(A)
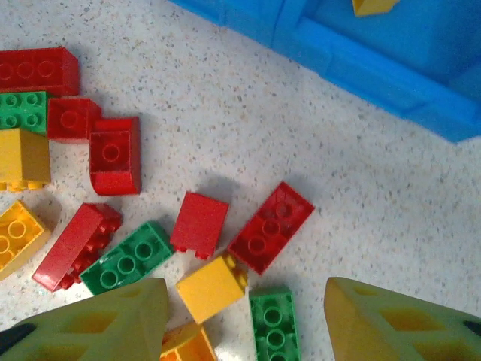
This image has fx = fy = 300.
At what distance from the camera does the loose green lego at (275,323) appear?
8.2 inches

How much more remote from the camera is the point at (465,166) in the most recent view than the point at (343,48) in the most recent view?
1.9 inches

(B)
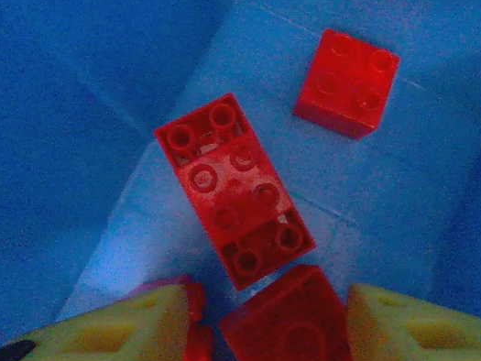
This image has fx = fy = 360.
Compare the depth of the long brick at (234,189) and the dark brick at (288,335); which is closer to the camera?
the dark brick

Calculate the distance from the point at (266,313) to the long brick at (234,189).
1.6 inches

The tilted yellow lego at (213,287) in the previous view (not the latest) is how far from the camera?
7.9 inches

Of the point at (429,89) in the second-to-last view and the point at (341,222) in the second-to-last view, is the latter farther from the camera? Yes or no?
yes

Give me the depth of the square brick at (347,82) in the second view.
5.2 inches

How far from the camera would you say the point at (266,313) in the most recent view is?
3.9 inches

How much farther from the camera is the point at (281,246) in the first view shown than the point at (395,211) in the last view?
2.7 inches

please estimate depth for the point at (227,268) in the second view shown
4.7 inches

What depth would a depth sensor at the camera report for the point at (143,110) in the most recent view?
4.9 inches

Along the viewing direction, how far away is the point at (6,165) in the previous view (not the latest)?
8.3 inches

